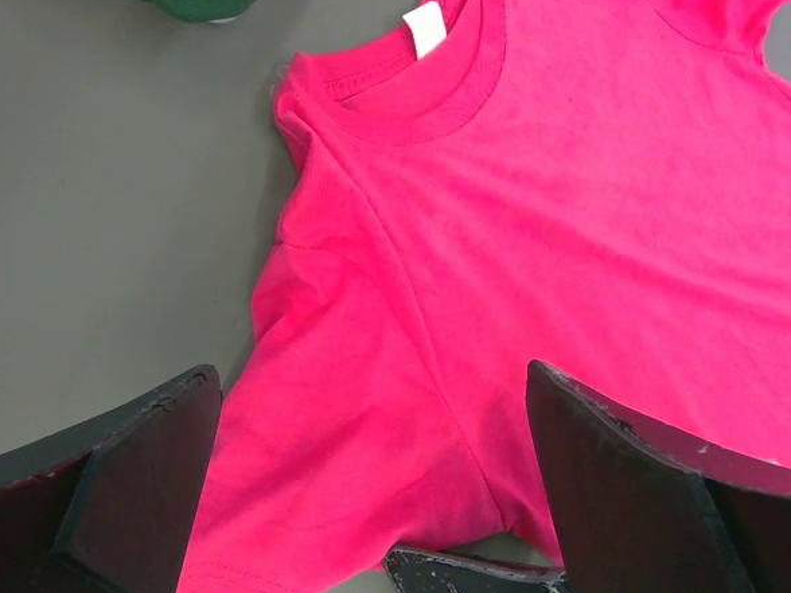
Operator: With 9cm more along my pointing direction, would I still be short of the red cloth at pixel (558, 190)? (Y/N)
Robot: Y
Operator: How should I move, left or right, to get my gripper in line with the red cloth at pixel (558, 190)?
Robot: right
